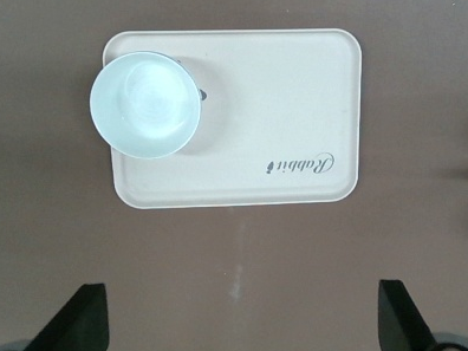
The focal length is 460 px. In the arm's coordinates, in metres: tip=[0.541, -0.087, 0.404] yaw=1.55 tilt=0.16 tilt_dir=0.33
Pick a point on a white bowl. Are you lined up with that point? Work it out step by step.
White bowl: pixel (145, 105)
Going straight down, the gripper lands at: (246, 88)
Error right in the picture ≈ -0.119 m
Error up in the picture ≈ -0.013 m
Picture right, in the arm's axes = (cos(yaw), sin(yaw)) = (cos(1.55), sin(1.55)) = (0.021, 1.000)
Picture up, in the arm's axes = (-sin(yaw), cos(yaw)) = (-1.000, 0.021)
Move = error right × picture right + error up × picture up = -0.119 × (0.021, 1.000) + (-0.013) × (-1.000, 0.021) = (0.011, -0.119) m
New position = tip + move = (0.541, -0.087) + (0.011, -0.119) = (0.552, -0.206) m
Length of the move = √(0.011² + (-0.119)²) = 0.120 m
Lined up (within 0.02 m)? 0.120 ≥ 0.02, so no
